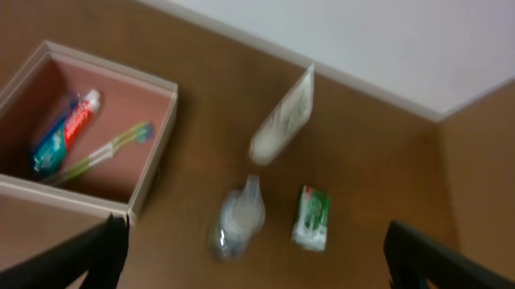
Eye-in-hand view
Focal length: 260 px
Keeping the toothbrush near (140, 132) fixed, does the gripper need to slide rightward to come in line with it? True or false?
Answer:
False.
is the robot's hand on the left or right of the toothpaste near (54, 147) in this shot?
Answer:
Right.
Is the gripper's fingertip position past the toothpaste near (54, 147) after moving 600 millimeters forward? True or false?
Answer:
True.
